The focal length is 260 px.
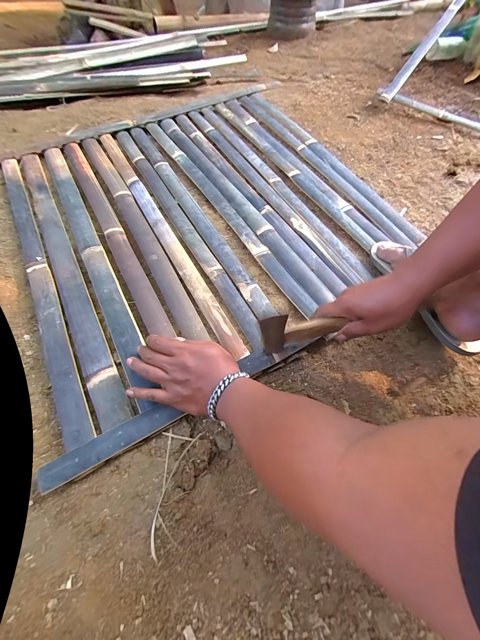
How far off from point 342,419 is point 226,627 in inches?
11.00

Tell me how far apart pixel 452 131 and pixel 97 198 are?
1.101 m

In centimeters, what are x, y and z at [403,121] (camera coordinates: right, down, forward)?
(56.8, -68.8, 87.9)

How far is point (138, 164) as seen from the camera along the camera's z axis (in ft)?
2.267

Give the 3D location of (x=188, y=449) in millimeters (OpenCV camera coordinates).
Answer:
(-70, 177, 352)

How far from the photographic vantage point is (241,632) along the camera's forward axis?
0.883ft

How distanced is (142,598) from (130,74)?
57.90 inches

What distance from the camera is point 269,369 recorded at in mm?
412

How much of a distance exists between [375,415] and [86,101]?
1.288 meters

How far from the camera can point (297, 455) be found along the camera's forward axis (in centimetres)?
15.9

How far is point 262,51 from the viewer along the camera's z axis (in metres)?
1.187

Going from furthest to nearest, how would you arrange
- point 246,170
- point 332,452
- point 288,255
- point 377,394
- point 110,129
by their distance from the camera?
point 110,129 > point 246,170 > point 288,255 > point 377,394 > point 332,452

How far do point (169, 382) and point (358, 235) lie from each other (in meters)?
0.498

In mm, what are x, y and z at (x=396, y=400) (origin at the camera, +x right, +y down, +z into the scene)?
(249, 129, 406)

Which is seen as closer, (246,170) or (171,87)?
(246,170)

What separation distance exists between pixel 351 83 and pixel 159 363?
1.359 meters

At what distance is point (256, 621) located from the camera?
10.76 inches

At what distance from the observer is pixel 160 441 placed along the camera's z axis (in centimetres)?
35.8

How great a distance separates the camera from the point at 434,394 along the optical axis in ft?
1.341

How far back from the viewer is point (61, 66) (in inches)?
40.52

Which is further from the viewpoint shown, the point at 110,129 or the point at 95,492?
the point at 110,129

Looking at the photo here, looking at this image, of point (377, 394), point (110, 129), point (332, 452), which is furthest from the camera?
point (110, 129)

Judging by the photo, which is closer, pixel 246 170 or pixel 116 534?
pixel 116 534
